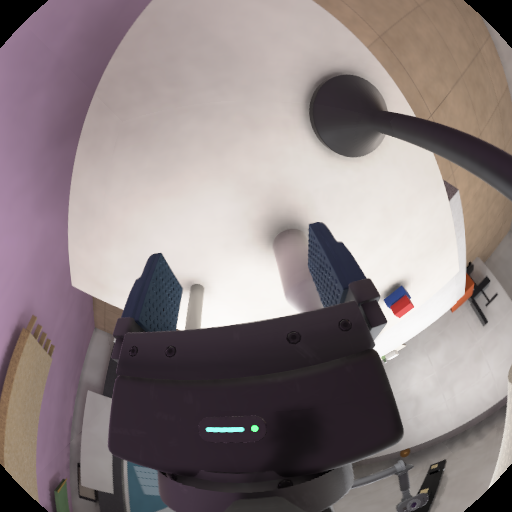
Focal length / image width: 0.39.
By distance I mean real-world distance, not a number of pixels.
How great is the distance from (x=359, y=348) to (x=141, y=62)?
27.7 centimetres

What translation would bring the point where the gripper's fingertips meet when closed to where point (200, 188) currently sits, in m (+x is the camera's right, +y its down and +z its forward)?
(-0.053, -0.082, 0.086)

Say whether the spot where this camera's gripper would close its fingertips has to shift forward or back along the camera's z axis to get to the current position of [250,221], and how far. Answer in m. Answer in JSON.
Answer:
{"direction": "forward", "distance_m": 0.124}

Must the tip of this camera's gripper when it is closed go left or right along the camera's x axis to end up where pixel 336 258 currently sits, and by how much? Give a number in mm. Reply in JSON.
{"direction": "right", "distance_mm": 51}

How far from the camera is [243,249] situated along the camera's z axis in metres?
0.284

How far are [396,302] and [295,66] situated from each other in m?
0.490

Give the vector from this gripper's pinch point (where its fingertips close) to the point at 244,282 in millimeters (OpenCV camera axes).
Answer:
(-7, 42, 200)

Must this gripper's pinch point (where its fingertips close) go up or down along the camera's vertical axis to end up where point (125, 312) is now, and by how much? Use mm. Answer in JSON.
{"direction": "down", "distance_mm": 27}

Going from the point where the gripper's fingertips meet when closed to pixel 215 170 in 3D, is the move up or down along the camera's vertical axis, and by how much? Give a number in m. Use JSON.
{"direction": "up", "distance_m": 0.098}

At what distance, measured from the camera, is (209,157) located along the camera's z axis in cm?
19.4

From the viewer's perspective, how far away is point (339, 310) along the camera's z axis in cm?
6.3

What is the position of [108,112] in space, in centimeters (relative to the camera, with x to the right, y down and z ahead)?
(-16.3, -15.9, 13.5)

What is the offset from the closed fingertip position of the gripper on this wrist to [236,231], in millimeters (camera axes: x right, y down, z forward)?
(-14, -35, 132)

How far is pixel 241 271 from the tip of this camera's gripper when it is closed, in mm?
184

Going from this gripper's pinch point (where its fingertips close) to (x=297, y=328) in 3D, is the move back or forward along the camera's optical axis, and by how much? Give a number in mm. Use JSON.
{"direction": "back", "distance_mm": 69}

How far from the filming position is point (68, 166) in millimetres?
447

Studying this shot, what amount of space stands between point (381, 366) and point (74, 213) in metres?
0.361

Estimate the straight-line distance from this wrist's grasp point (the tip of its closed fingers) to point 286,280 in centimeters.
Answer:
9.7

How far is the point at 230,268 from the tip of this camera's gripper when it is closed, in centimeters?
17.9

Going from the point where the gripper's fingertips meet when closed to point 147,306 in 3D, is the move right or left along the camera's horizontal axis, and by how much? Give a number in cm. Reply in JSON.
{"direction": "left", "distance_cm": 4.5}
